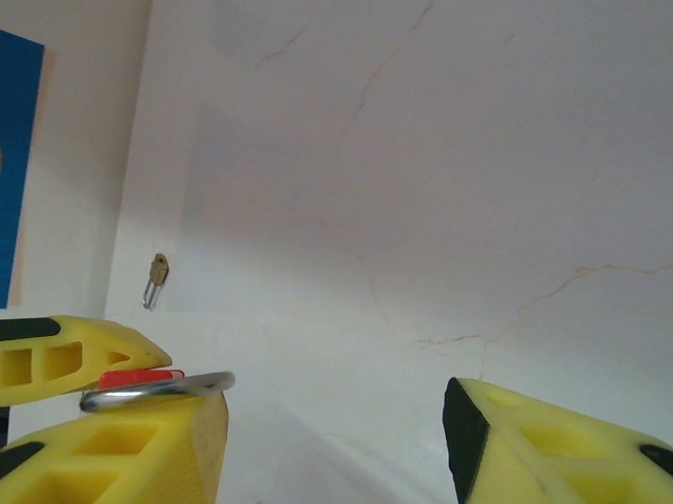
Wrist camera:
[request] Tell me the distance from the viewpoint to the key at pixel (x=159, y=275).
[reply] 48.5 cm
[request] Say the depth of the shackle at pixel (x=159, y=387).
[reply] 7.8 cm
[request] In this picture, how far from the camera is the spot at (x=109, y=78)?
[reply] 68.3 cm
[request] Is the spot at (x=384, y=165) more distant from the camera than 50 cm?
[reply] nope
